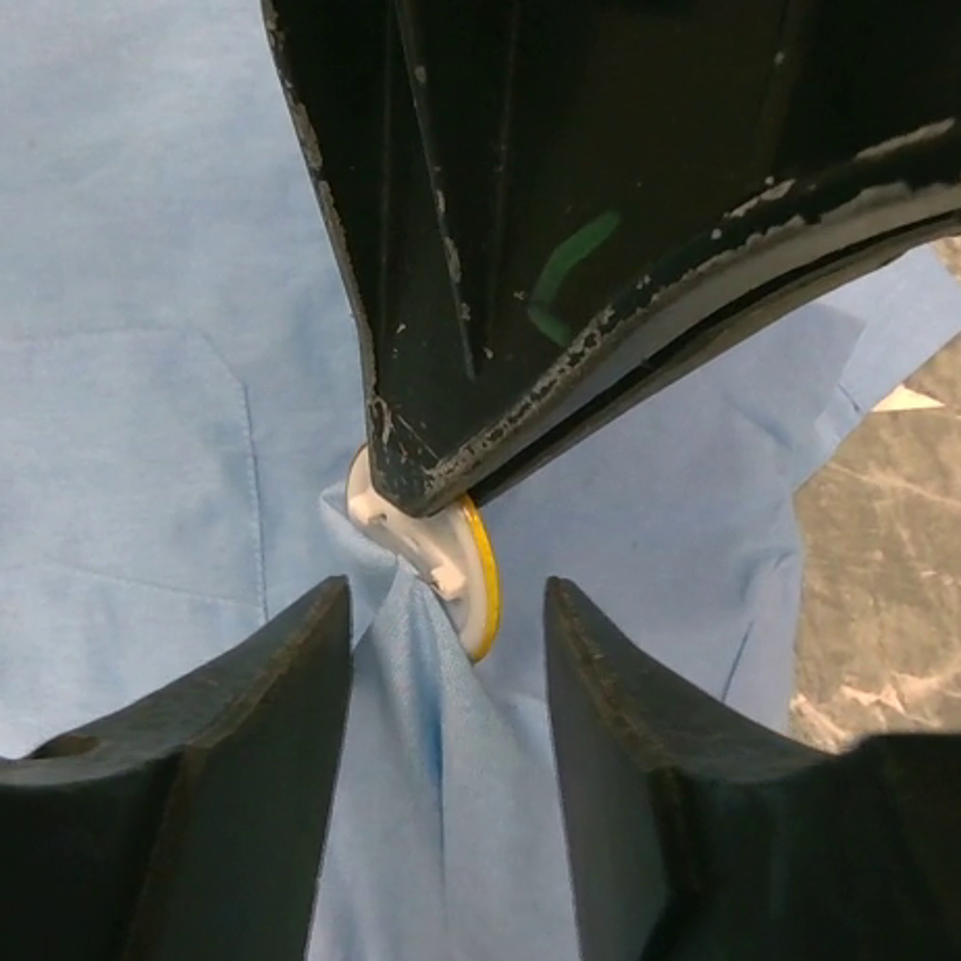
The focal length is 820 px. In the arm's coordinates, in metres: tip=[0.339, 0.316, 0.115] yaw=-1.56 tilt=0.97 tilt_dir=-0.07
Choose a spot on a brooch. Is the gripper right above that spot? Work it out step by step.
Brooch: at (462, 566)
Where the gripper would land: (443, 596)
Offset right in the image ~ 0.002 m
Offset up in the image ~ 0.005 m
Image right, in the arm's axes = (cos(yaw), sin(yaw)) = (cos(-1.56), sin(-1.56)) = (0.011, -1.000)
Image up, in the arm's axes = (-sin(yaw), cos(yaw)) = (1.000, 0.011)
Move = offset right * image right + offset up * image up = 0.002 * (0.011, -1.000) + 0.005 * (1.000, 0.011) = (0.005, -0.002) m
New position = tip + move = (0.339, 0.316) + (0.005, -0.002) = (0.344, 0.314) m
Length of the move = sqrt(0.005**2 + (-0.002)**2) = 0.005 m
Lined up (within 0.02 m)? 0.005 < 0.02, so yes
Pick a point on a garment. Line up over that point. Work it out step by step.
Garment: at (42, 313)
Where the gripper would land: (443, 596)
Offset right in the image ~ -0.112 m
Offset up in the image ~ 0.080 m
Image right, in the arm's axes = (cos(yaw), sin(yaw)) = (cos(-1.56), sin(-1.56)) = (0.011, -1.000)
Image up, in the arm's axes = (-sin(yaw), cos(yaw)) = (1.000, 0.011)
Move = offset right * image right + offset up * image up = -0.112 * (0.011, -1.000) + 0.080 * (1.000, 0.011) = (0.079, 0.113) m
New position = tip + move = (0.339, 0.316) + (0.079, 0.113) = (0.418, 0.429) m
Length of the move = sqrt(0.079**2 + 0.113**2) = 0.138 m
Lined up before moving (within 0.02 m)? 0.138 >= 0.02, so no
